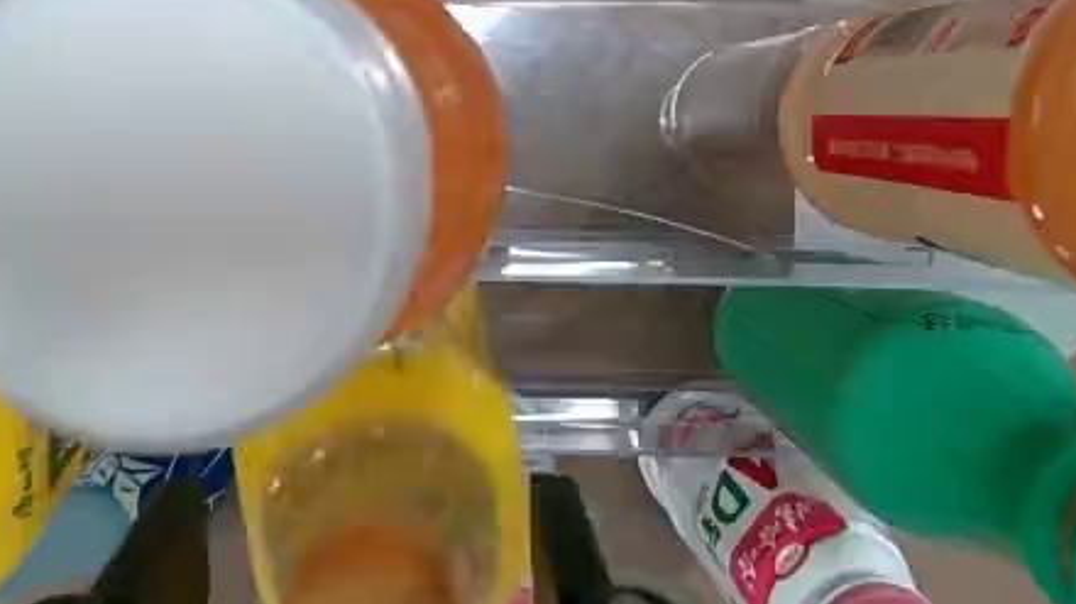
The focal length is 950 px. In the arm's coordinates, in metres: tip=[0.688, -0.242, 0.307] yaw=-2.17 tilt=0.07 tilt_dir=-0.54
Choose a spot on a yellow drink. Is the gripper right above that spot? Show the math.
Yellow drink: pixel (372, 507)
Going straight down, the gripper lands at: (374, 509)
Error right in the picture ~ 0.000 m
Error up in the picture ~ 0.005 m
Picture right, in the arm's axes = (cos(yaw), sin(yaw)) = (cos(-2.17), sin(-2.17)) = (-0.564, -0.826)
Picture up, in the arm's axes = (-sin(yaw), cos(yaw)) = (0.826, -0.564)
Move = error right * picture right + error up * picture up = 0.000 * (-0.564, -0.826) + 0.005 * (0.826, -0.564) = (0.004, -0.003) m
Goal = tip + move = (0.688, -0.242) + (0.004, -0.003) = (0.692, -0.245) m
Distance to move = sqrt(0.004**2 + (-0.003)**2) = 0.005 m
Lined up (within 0.02 m)? 0.005 < 0.02, so yes
